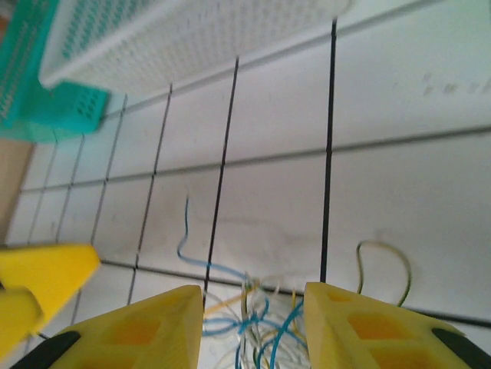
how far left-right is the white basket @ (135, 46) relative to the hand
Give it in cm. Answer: left: 9.7 centimetres
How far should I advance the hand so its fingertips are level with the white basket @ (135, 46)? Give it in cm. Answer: around 21.7 centimetres
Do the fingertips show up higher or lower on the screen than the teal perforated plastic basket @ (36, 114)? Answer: lower
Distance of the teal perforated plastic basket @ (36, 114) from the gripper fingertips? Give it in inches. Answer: around 15.3 inches
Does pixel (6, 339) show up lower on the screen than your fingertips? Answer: yes
